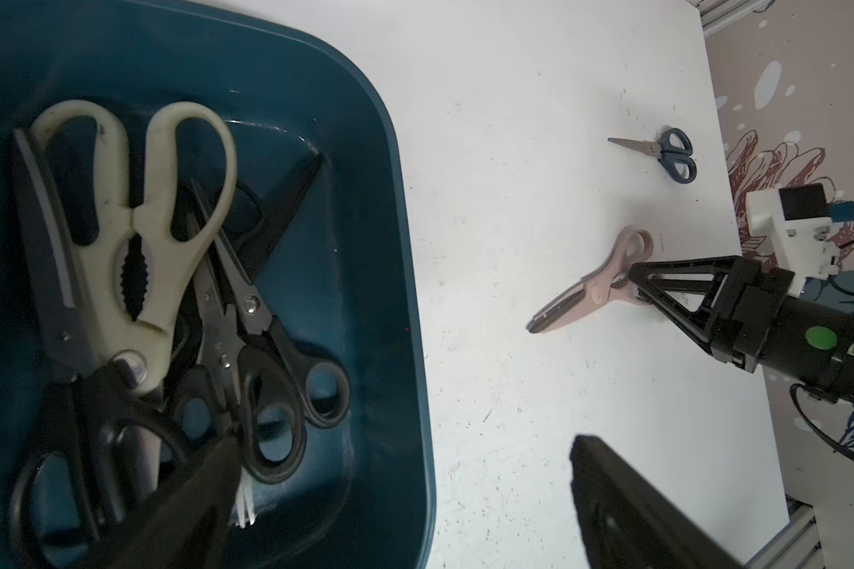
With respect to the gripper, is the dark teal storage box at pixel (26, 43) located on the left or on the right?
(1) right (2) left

2

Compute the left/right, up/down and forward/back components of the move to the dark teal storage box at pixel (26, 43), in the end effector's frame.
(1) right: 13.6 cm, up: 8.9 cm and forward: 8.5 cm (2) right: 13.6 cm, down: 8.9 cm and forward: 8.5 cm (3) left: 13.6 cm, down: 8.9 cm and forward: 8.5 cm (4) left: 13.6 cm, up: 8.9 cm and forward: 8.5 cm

4

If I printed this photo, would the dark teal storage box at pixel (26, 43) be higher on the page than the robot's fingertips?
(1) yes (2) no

1

